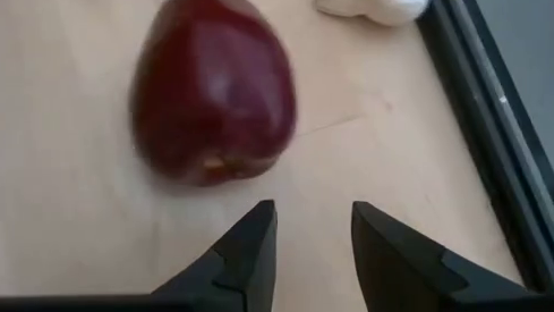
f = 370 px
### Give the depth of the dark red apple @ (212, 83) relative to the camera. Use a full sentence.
Relative to the camera, the dark red apple @ (212, 83) sits at a depth of 0.130 m.

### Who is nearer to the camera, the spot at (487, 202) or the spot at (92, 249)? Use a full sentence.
Comparing the spot at (487, 202) and the spot at (92, 249), the smaller distance from the camera belongs to the spot at (92, 249).

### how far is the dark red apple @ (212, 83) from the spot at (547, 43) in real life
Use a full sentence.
The distance from the spot at (547, 43) to the dark red apple @ (212, 83) is 1.901 m.

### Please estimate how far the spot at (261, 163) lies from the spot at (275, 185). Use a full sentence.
The direct distance between the spot at (261, 163) and the spot at (275, 185) works out to 0.042 m.

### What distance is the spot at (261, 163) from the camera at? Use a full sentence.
The depth of the spot at (261, 163) is 0.155 m.

